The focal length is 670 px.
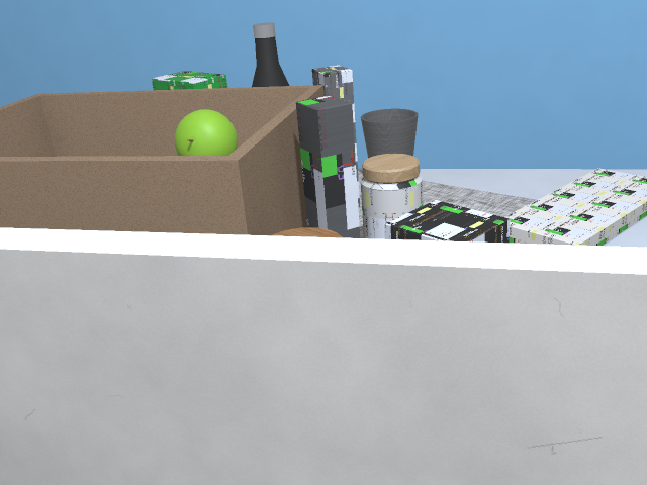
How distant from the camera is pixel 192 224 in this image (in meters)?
0.586

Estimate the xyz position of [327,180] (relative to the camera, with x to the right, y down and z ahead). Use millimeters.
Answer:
(3, -60, 653)

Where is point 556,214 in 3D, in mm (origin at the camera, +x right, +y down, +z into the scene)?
(268, -32, 773)

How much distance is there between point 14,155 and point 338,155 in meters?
0.454

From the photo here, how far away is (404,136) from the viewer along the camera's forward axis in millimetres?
934

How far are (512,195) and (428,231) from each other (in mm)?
431

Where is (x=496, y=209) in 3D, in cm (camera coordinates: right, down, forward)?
(22.1, -4.2, 85.6)

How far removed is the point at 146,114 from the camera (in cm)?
87.2

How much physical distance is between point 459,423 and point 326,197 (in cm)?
43.5

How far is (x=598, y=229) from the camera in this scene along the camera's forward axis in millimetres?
726

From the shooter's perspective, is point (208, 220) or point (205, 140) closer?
point (208, 220)

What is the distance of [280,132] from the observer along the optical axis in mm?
657

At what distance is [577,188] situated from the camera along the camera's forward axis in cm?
84.4

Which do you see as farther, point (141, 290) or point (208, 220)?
point (208, 220)

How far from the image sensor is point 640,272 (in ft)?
0.666

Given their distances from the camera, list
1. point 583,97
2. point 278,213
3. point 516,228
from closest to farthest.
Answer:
point 278,213, point 516,228, point 583,97

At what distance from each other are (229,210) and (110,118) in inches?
15.67

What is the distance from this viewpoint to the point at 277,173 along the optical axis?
65.1 centimetres

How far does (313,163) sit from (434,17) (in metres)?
0.632

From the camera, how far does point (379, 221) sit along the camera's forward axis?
0.698 m

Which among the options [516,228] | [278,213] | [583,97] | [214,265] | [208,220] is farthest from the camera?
[583,97]

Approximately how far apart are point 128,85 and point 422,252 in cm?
125.9
